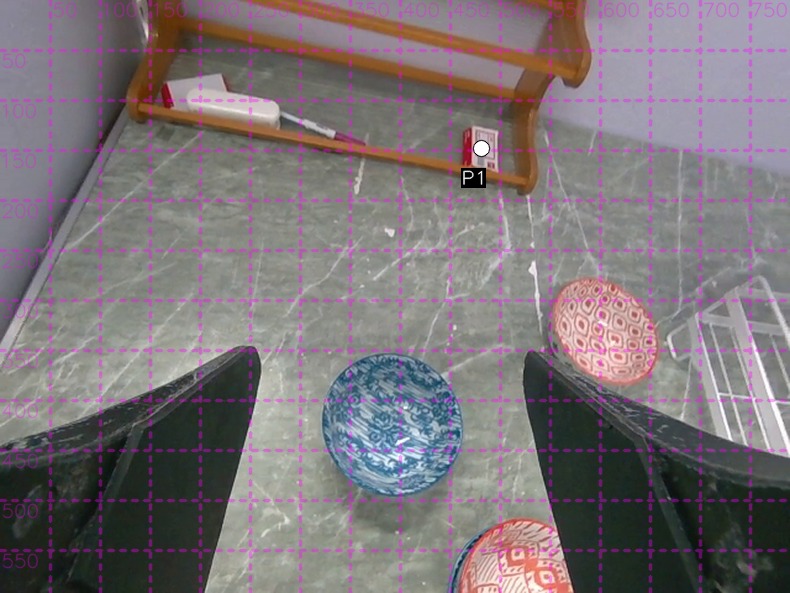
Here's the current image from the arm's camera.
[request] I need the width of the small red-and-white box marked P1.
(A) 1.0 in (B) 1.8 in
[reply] B
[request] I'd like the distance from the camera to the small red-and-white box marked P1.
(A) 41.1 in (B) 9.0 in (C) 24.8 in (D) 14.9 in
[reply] C
